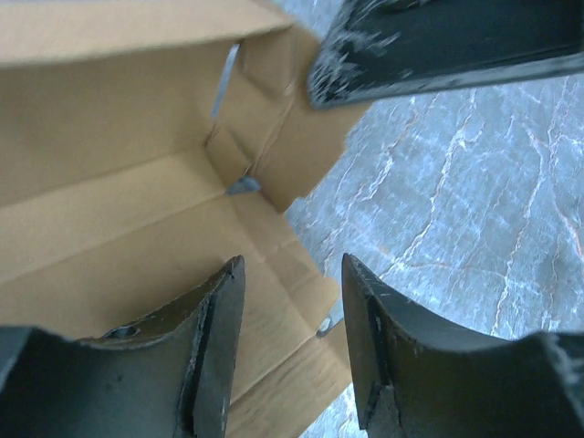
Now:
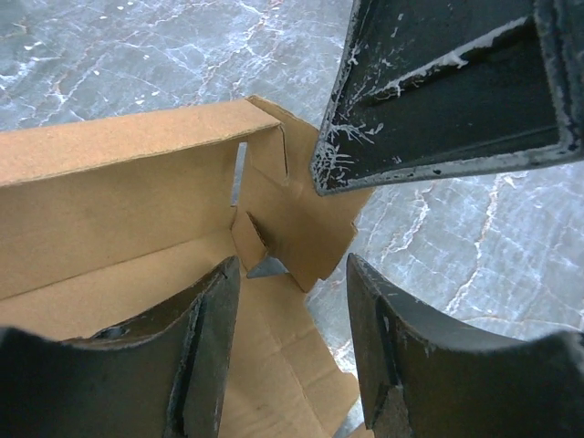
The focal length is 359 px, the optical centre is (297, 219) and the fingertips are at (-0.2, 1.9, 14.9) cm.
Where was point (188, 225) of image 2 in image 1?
[160, 140]
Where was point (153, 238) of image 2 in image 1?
[116, 155]
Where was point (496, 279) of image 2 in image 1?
[446, 231]
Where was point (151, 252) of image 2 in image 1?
[112, 170]
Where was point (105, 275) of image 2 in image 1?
[56, 198]
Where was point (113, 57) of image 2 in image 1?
out of view
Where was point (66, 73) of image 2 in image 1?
out of view
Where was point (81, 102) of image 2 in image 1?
out of view
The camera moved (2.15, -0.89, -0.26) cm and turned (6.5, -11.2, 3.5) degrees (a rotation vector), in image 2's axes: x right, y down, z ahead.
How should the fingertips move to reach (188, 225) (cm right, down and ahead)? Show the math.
Same point in image 1: (160, 140)
Lens distortion: small
Corrected for the turn = (160, 140) rotated by (-6.5, 11.2, -3.5) degrees = (234, 191)
Shift in x = 234 - 188 = 46 px
Pixels from centre = 234 - 297 = -63 px
Depth = (focal length * move right - pixels from centre * move ahead) / shift = (359 * 2.15 - (-63) * (-0.26)) / 46 = (771.85 - 16.38) / 46 = 755.47 / 46 = 16.4 cm
Right of the camera = (x - centre x) * depth / focal length = (188 - 297) * 16.4 / 359 = -5.0 cm
Down from the camera = (y - centre y) * depth / focal length = (225 - 219) * 16.4 / 359 = 0.3 cm
Offset = (right, down, depth) - fingertips = (-5.0, 0.3, 16.4) - (-0.2, 1.9, 14.9) = (-4.8, -1.6, 1.5) cm
Is that point where the fingertips would close? no
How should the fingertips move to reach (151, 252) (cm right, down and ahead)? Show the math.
Same point in image 1: (112, 170)
Lens distortion: small
Corrected for the turn = (112, 170) rotated by (-6.5, 11.2, -3.5) degrees = (193, 222)
Shift in x = 193 - 151 = 42 px
Pixels from centre = 193 - 297 = -104 px
Depth = (focal length * move right - pixels from centre * move ahead) / shift = (359 * 2.15 - (-104) * (-0.26)) / 42 = (771.85 - 27.04) / 42 = 744.81 / 42 = 17.7 cm
Right of the camera = (x - centre x) * depth / focal length = (151 - 297) * 17.7 / 359 = -7.2 cm
Down from the camera = (y - centre y) * depth / focal length = (252 - 219) * 17.7 / 359 = 1.6 cm
Offset = (right, down, depth) - fingertips = (-7.2, 1.6, 17.7) - (-0.2, 1.9, 14.9) = (-7.0, -0.3, 2.8) cm
Is that point where the fingertips would close? no
